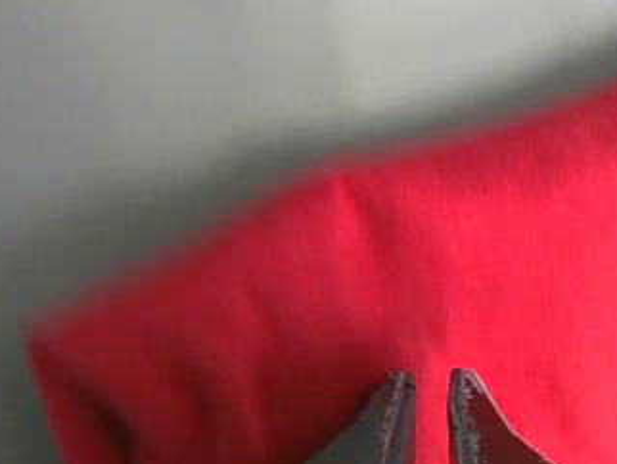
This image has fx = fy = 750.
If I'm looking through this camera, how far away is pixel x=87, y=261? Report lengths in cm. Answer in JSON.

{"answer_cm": 11.3}

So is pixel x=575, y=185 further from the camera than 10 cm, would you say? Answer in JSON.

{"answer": true}

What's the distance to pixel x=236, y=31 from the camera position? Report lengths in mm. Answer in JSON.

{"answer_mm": 122}

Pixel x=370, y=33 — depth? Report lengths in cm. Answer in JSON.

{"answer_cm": 14.1}

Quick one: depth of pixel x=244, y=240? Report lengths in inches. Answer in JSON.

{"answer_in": 4.7}

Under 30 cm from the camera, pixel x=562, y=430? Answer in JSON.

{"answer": true}

